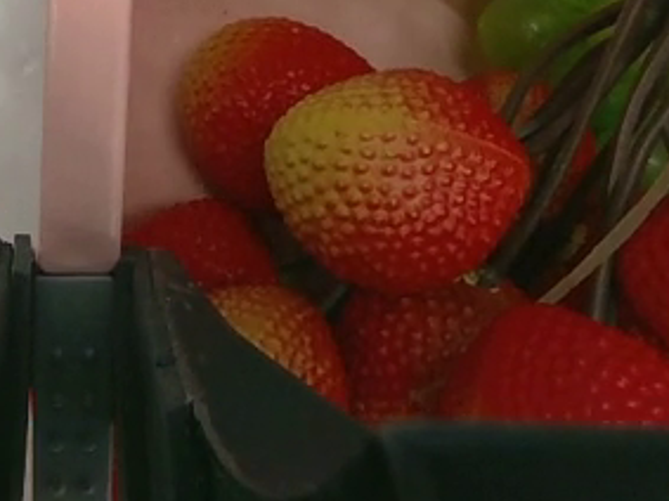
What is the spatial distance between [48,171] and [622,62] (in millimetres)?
94

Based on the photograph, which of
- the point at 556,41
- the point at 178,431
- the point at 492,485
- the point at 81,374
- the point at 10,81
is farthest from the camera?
the point at 10,81

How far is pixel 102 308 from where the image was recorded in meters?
0.13

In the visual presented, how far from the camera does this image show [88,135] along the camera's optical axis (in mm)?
128

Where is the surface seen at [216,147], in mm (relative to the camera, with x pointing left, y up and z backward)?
(21, 18, -185)

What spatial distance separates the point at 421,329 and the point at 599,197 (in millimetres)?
34

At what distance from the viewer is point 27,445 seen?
0.13 m

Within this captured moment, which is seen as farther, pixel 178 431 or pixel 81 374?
pixel 81 374

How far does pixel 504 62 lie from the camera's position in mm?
209

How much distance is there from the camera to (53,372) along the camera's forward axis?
0.13 metres

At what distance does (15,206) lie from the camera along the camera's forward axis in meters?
0.21

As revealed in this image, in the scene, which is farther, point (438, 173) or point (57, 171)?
point (438, 173)

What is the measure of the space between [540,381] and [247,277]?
5.1 cm

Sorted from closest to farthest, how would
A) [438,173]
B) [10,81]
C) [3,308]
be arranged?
1. [3,308]
2. [438,173]
3. [10,81]

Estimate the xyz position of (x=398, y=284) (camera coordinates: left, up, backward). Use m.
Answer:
(-0.009, -0.005, -0.168)

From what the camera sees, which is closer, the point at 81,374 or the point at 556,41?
the point at 81,374

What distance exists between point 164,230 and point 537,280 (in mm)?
62

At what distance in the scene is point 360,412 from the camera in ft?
0.59

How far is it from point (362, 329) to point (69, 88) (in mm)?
71

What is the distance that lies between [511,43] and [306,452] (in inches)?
5.56

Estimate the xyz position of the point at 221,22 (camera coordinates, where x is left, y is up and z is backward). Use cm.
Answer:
(2.3, 4.6, -20.7)

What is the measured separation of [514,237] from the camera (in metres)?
0.17

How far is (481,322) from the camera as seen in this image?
0.17 metres
